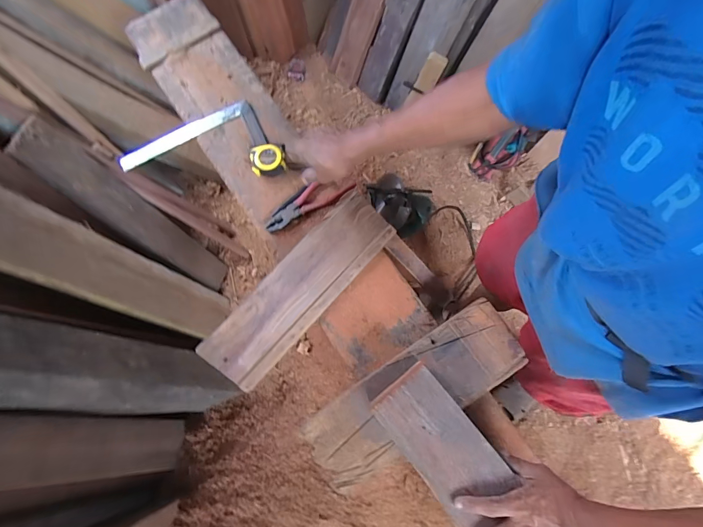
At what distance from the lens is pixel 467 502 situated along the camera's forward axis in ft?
1.705

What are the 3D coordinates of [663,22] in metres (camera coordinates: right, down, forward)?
(0.166, -0.129, 0.197)

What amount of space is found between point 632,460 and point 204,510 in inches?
49.04

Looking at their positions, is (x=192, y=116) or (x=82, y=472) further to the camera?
(x=192, y=116)

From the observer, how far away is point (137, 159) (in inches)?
29.82

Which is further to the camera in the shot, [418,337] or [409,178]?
[409,178]

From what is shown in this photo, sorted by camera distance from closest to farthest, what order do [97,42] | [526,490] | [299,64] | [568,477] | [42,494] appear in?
[526,490]
[42,494]
[97,42]
[568,477]
[299,64]

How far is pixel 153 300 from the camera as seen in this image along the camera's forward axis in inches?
33.97

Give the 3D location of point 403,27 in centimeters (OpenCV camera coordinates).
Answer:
(17.1, -76.9, 120.4)

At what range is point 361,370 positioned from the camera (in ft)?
2.145

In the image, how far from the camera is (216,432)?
0.864 meters

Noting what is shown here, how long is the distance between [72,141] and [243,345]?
68.3 cm

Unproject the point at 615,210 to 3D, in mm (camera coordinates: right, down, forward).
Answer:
(202, -41, 283)

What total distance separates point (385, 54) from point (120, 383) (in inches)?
49.31

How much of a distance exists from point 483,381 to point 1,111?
112.4 centimetres

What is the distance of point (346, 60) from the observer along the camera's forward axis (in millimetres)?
1390

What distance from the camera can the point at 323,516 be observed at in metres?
0.778

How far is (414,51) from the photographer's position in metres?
1.221

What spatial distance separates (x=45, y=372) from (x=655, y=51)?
79.9 cm

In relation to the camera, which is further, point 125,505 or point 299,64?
point 299,64

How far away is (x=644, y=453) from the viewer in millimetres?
1158

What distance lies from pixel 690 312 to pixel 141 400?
2.759 ft

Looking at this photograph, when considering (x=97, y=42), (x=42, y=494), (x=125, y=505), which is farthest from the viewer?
(x=97, y=42)
